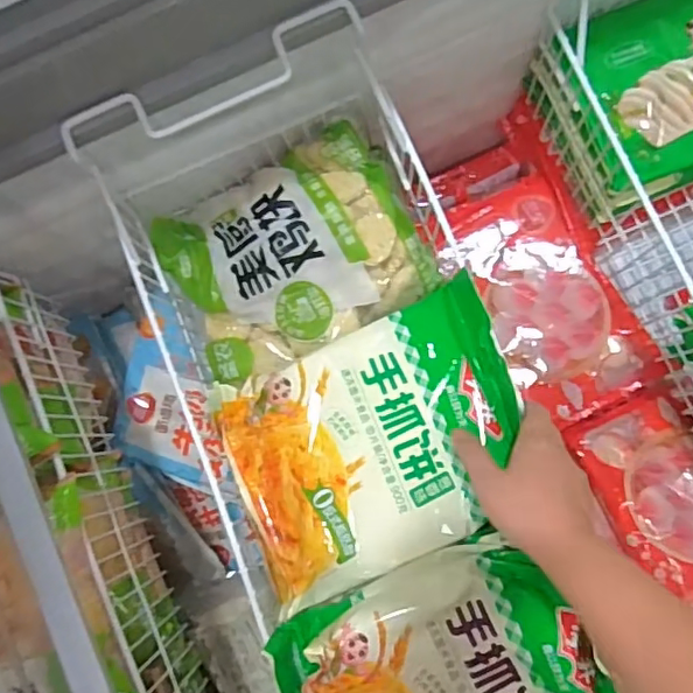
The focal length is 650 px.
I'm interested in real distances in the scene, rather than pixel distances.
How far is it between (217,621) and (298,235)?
17.31 inches

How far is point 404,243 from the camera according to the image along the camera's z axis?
618mm

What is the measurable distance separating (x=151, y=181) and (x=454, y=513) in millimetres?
407

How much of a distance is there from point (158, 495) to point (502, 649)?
18.16 inches

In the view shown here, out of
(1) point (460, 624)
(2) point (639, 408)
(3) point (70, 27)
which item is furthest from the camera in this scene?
(2) point (639, 408)

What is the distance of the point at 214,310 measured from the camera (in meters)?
0.647

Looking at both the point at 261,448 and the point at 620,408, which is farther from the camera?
the point at 620,408

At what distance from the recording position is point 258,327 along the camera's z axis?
650 millimetres

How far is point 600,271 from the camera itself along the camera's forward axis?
744 millimetres

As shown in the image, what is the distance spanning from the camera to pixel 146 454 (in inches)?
30.41

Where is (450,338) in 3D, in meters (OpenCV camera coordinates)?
(0.093, -0.007, 0.585)

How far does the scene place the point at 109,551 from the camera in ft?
2.048

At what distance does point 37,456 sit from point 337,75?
0.424 meters

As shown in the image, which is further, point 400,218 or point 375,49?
point 400,218

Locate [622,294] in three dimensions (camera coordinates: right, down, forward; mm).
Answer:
(310, -58, 738)

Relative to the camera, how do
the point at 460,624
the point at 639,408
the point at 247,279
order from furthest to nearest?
the point at 639,408
the point at 247,279
the point at 460,624

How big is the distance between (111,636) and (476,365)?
1.276 ft

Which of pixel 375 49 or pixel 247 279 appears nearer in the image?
pixel 375 49

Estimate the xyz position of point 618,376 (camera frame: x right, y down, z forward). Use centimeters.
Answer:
(31.0, 3.4, 74.6)

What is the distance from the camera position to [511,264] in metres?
0.762

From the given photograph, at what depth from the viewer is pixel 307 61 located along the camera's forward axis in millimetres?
563

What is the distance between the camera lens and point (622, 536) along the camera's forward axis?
0.722 meters

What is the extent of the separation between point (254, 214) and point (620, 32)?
396 millimetres
